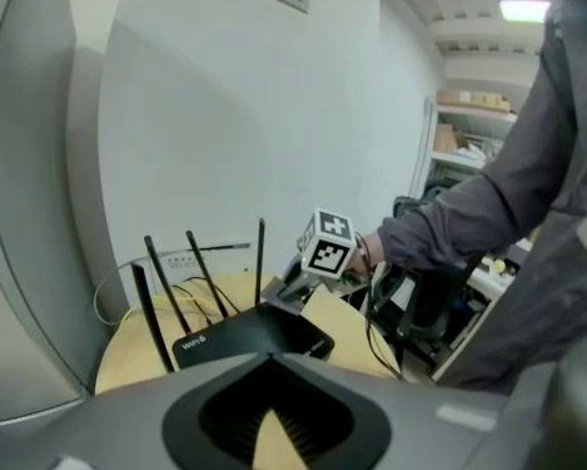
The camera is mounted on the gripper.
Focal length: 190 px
Q: Work out how far point column 135, row 164 is from point column 273, row 137. (Unit: inches) Roughly is fine.
A: The straight-line distance between point column 135, row 164 and point column 273, row 137 is 15 inches.
Q: The router @ column 239, row 339 vs point column 285, row 156, which is nearer the lens?
A: Of point column 285, row 156 and the router @ column 239, row 339, the one nearer the lens is the router @ column 239, row 339.
Q: Who's farther from the camera here, point column 192, row 256 or point column 135, row 213?
A: Looking at point column 192, row 256 and point column 135, row 213, the one further back is point column 192, row 256.
Q: Need depth of point column 273, row 137 from the camera. (Unit: inches) Roughly is fine.
A: The depth of point column 273, row 137 is 21 inches.
Q: Is point column 138, row 174 less than 24 inches away from where the picture was taken?
A: yep
Q: From the camera, how far is point column 96, row 327, in inches? Roughly is fine.
A: The z-distance from the camera to point column 96, row 327 is 15 inches.
